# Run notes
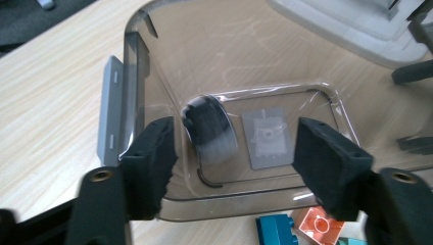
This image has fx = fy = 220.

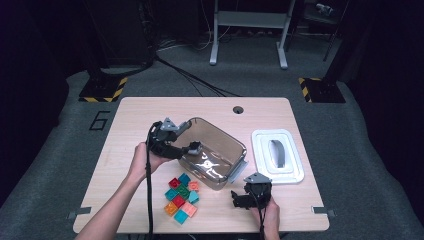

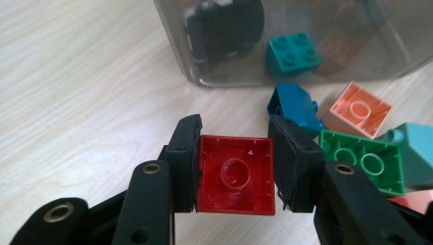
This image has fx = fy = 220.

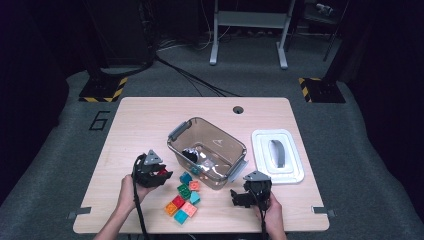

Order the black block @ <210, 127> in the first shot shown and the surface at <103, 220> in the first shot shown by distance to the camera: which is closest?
surface at <103, 220> in the first shot shown

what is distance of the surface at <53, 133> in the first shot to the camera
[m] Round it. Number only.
0.27

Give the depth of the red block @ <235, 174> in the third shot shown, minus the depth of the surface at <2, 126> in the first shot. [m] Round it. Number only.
-0.18

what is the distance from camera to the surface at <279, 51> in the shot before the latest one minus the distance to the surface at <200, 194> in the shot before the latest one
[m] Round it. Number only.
0.05

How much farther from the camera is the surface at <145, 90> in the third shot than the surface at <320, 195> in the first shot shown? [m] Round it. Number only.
0.10

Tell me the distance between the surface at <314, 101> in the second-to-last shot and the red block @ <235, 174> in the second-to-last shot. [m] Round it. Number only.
0.10

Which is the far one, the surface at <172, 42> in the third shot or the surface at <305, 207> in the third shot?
surface at <172, 42> in the third shot

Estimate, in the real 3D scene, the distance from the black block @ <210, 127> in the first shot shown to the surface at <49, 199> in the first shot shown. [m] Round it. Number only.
0.19

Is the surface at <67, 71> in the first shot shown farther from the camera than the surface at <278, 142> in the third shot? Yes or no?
yes

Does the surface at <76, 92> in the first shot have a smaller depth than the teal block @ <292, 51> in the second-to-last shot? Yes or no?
no

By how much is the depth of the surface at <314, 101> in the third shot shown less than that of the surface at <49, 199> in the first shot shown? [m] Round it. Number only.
0.07

